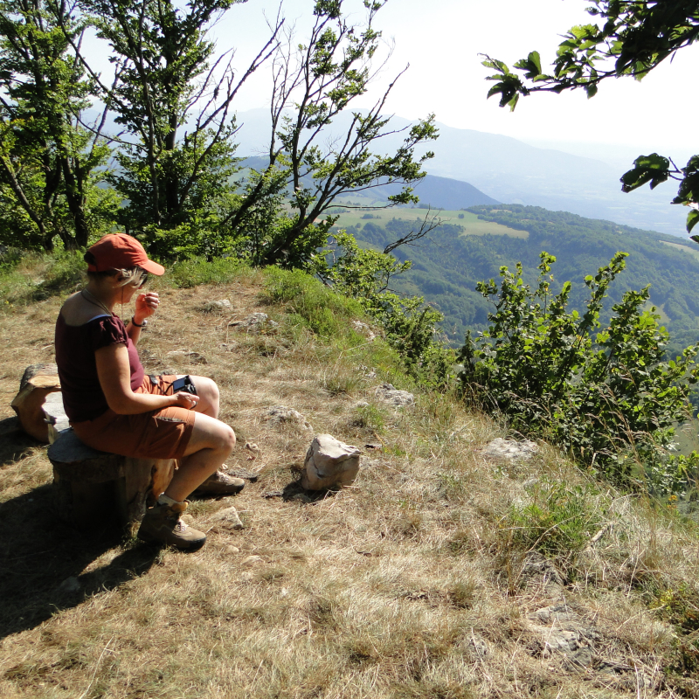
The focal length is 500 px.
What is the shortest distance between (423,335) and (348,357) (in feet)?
15.6

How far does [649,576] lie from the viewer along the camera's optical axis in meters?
2.58

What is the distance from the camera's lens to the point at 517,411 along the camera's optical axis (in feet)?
20.5

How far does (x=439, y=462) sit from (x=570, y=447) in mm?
2188

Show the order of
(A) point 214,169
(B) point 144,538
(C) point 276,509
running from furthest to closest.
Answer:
1. (A) point 214,169
2. (C) point 276,509
3. (B) point 144,538

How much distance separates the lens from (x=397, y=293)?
18141mm

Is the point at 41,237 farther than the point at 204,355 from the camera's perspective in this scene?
Yes

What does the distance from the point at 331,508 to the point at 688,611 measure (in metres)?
1.98

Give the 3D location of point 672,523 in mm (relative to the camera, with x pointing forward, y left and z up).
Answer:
(3096, -2006, -1083)

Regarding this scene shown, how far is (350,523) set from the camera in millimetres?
3195

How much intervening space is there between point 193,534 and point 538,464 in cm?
266

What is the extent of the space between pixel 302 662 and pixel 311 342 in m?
4.08

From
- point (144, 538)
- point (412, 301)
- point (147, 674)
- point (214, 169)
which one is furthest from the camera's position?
point (412, 301)

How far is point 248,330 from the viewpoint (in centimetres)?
617

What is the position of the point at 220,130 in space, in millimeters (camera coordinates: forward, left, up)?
(12273, 3174, 5391)

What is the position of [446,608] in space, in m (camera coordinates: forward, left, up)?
(2.47, -0.48, -1.28)

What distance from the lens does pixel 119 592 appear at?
2.48 metres

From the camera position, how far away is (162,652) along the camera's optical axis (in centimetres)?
216

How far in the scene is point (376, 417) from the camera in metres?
4.48

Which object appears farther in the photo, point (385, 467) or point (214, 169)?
point (214, 169)

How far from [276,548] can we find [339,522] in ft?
1.51

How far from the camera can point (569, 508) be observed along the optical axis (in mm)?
2967
